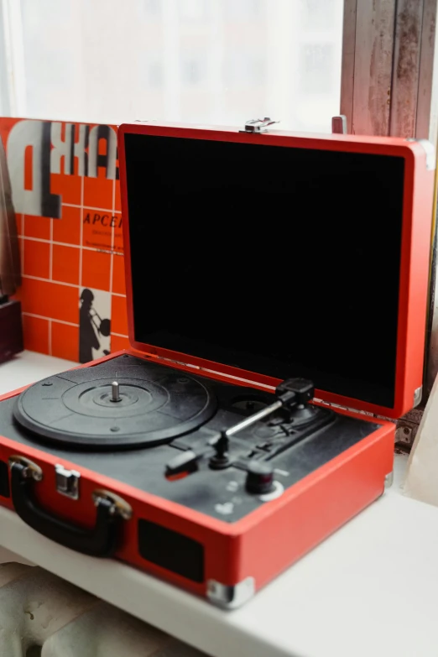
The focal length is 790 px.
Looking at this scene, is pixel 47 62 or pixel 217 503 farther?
pixel 47 62

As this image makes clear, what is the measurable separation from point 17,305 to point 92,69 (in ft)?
1.70

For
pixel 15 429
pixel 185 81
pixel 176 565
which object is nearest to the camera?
pixel 176 565

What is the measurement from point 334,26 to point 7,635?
110cm

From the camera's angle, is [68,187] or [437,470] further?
[68,187]

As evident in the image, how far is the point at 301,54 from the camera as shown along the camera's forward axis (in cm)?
137

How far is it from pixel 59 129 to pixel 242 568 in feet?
3.47

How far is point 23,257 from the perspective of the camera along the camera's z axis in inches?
66.7

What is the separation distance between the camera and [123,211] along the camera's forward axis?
1281 millimetres

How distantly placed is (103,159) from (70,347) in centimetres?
40

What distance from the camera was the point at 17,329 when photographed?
5.52ft

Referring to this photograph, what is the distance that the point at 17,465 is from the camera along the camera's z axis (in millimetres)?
996

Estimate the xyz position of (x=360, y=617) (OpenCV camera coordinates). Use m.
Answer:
(0.15, 0.31, 0.85)

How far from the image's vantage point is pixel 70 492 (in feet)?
3.15

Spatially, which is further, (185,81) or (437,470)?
(185,81)

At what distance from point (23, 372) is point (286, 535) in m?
0.86

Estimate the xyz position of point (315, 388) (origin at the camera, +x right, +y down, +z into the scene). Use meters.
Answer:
(0.14, 0.09, 1.14)

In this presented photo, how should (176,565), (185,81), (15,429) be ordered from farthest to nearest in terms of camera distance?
(185,81) > (15,429) > (176,565)

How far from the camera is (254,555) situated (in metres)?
0.85

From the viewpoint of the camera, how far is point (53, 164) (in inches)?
63.6

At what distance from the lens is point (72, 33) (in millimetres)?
1655

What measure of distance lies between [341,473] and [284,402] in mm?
120

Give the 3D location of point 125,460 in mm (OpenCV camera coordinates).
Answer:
(-117, 165, 986)
